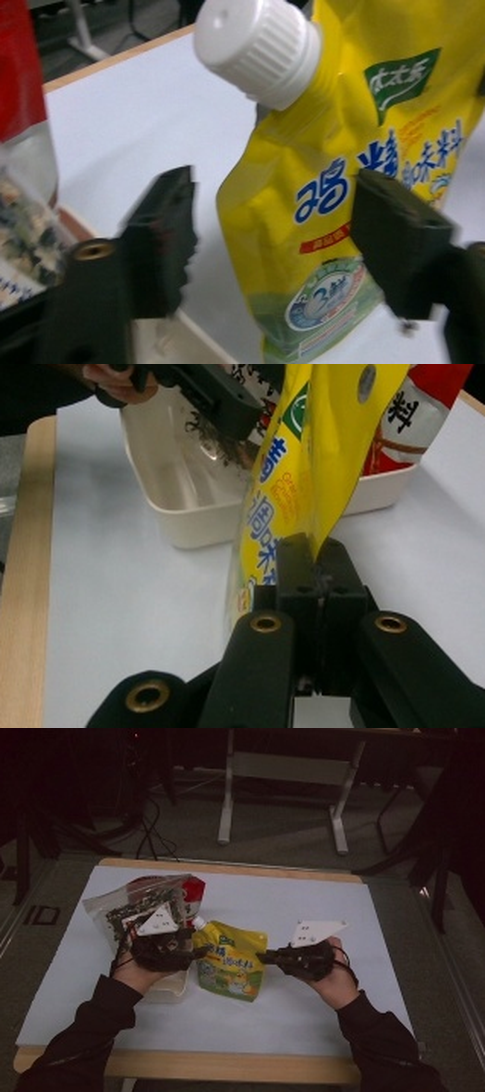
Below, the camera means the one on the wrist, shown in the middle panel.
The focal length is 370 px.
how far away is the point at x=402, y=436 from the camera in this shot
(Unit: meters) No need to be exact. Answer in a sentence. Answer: Measured from the camera, the point at x=402, y=436 is 0.28 m away.
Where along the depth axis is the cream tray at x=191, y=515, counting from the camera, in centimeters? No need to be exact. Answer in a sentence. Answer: In this image, the depth of the cream tray at x=191, y=515 is roughly 26 cm.
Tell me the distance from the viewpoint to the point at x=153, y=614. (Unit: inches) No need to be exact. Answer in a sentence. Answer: From the lens, the point at x=153, y=614 is about 11 in away.
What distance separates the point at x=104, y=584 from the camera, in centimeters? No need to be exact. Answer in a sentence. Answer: The camera sees the point at x=104, y=584 at a depth of 29 cm.
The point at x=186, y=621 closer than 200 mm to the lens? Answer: no
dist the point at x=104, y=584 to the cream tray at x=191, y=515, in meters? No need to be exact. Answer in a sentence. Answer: Taking depth into account, the point at x=104, y=584 and the cream tray at x=191, y=515 are 0.09 m apart.
